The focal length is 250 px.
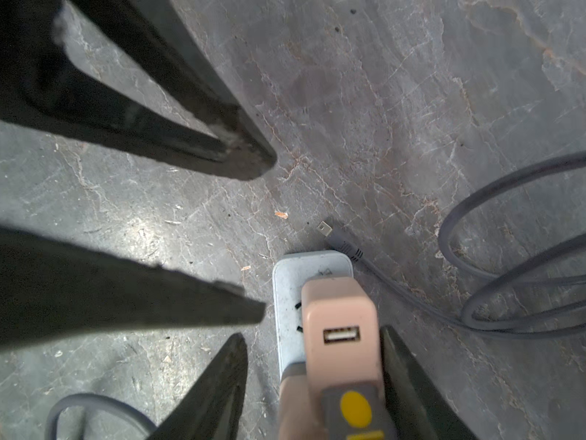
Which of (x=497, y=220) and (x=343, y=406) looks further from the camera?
(x=497, y=220)

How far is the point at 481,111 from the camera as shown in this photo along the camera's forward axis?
15.6 cm

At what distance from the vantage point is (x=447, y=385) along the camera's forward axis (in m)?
0.157

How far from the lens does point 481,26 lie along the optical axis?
0.156m

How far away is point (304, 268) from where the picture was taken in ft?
0.425

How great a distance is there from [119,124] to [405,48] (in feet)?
0.564

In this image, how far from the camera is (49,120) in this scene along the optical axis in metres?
0.072

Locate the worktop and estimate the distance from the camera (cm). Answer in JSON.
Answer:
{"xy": [455, 76], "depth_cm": 15.7}

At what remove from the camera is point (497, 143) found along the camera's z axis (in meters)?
0.155

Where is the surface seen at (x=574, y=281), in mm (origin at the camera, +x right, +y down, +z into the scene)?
(187, 38, 154)

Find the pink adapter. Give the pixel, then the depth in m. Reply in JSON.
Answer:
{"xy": [337, 304], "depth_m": 0.086}

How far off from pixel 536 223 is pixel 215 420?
0.682ft

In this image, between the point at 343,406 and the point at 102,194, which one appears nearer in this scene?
the point at 343,406

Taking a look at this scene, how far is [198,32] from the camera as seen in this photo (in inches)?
6.41

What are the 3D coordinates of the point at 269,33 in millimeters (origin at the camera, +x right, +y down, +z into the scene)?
(-15, -115, 161)

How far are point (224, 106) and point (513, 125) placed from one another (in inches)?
7.57

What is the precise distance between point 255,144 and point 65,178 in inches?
6.37

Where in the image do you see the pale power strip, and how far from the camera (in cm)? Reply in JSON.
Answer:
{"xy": [291, 281], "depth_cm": 12.8}

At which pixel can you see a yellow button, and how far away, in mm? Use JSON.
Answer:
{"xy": [356, 409], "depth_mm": 76}

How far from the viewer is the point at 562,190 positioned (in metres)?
0.154
